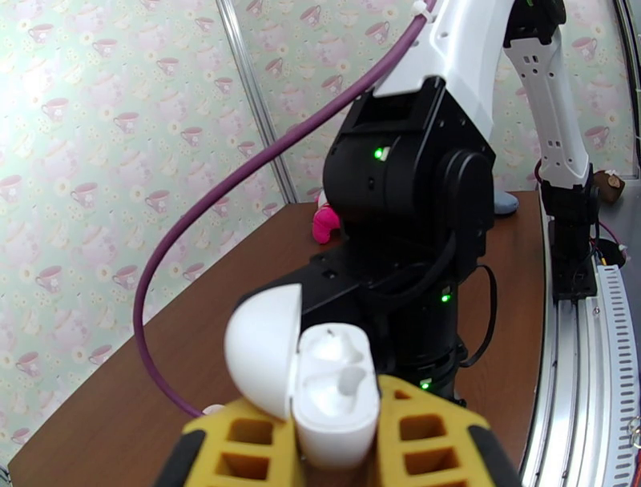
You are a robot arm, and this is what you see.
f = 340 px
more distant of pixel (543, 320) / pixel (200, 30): pixel (200, 30)
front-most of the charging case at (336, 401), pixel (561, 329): the charging case at (336, 401)
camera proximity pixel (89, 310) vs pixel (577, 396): pixel (577, 396)
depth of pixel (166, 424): 36.2 centimetres
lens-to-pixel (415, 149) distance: 14.0 centimetres
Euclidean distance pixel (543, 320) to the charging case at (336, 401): 39.2 centimetres
